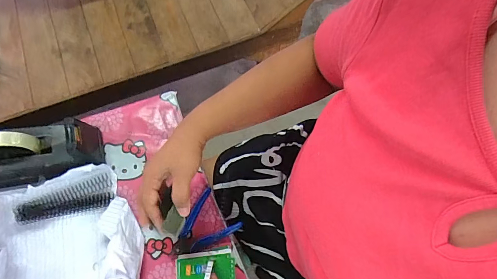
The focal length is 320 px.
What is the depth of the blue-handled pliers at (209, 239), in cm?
51.6
